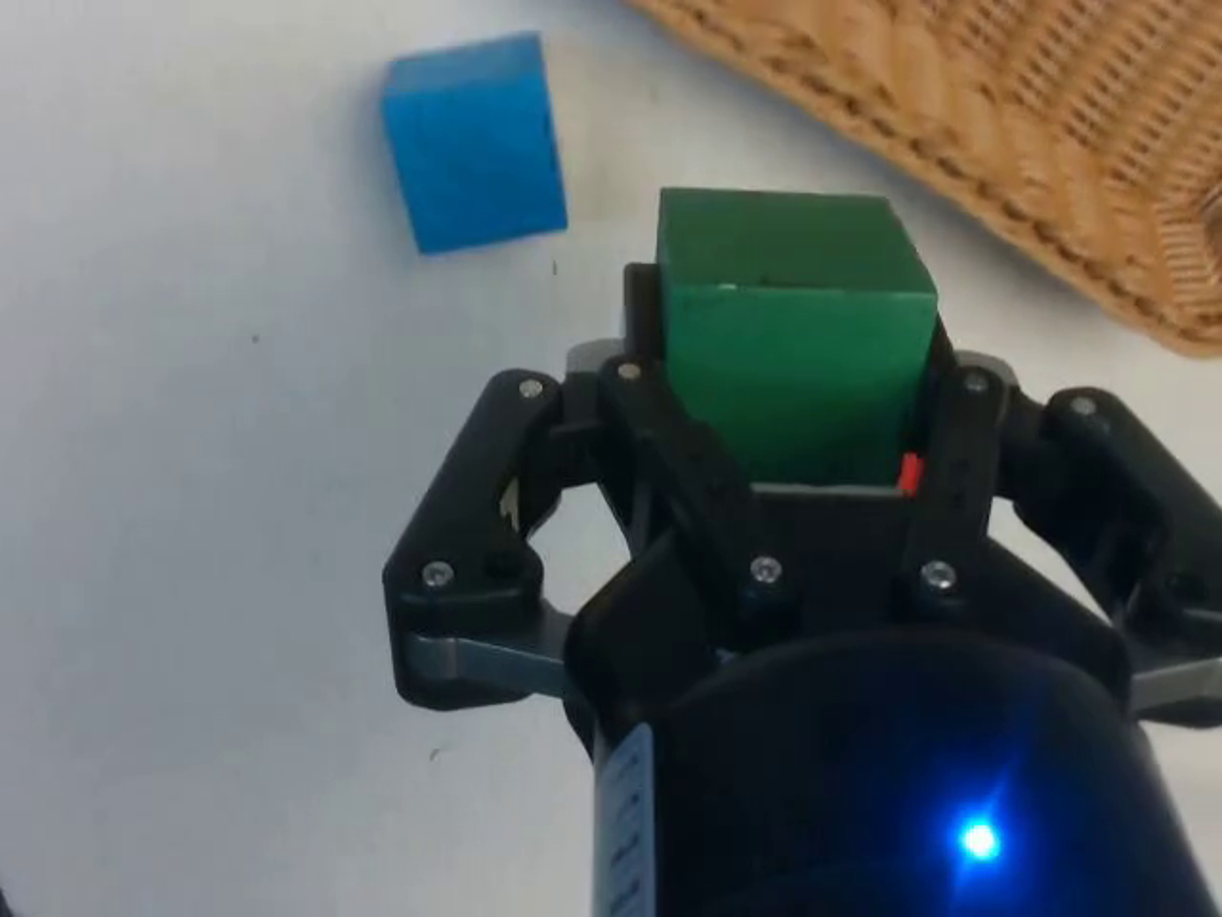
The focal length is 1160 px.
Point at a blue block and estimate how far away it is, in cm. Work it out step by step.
Position in the image: (464, 109)
Endpoints: (456, 49), (494, 242)
Apparent span = sqrt((494 - 456)^2 + (242 - 49)^2) = 197 px
Actual span ≈ 6.3 cm
Distance from the camera = focal length * actual span / apparent span = 1160 * 6.3 / 197 = 37.1 cm
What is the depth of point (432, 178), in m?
0.353
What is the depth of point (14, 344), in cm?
42.3
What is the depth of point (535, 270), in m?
0.424
